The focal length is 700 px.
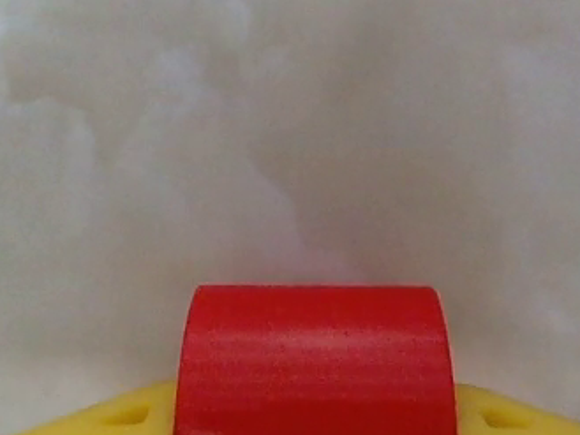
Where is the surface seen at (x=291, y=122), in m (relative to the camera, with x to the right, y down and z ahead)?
(0.000, -0.014, 0.102)

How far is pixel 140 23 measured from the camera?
0.100 meters

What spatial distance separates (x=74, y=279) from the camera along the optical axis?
0.352 ft

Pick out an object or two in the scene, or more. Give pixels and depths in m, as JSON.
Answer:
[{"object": "red brick", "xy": [314, 418], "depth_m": 0.077}]

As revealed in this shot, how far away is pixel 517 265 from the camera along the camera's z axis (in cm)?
10.7

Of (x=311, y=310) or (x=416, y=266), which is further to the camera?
(x=416, y=266)

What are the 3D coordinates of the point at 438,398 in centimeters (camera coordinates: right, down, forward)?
(1.6, 2.0, 7.8)

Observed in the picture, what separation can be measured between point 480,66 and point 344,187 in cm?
2.7

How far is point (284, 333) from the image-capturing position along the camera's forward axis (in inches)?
3.29

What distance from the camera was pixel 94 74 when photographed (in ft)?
0.332

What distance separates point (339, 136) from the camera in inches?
4.05

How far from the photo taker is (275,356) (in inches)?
3.21

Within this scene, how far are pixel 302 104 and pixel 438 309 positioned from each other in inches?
1.42

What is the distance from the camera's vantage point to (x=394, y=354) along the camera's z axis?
0.263 ft

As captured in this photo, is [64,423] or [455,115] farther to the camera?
[455,115]

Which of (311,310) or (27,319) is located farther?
(27,319)

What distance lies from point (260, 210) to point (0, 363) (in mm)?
47
